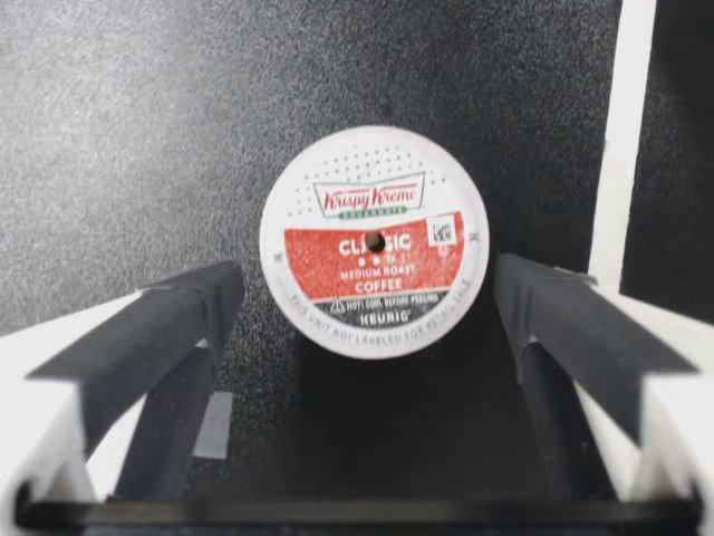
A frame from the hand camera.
From the lens, the coffee capsule at pixel column 375, row 239 is about 159mm away.
The spot at pixel column 706, row 55 and the coffee capsule at pixel column 375, row 239 sit about 107mm from each other.
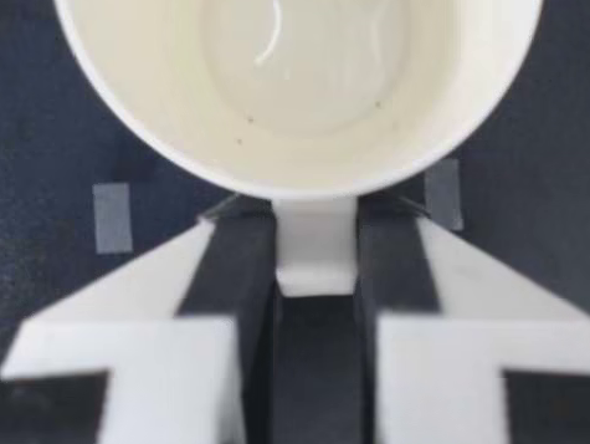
From the lens, the spot at pixel column 507, row 230 is about 214mm away.
The spot at pixel column 562, row 279 and the spot at pixel column 507, row 230 sit about 20mm from each other.
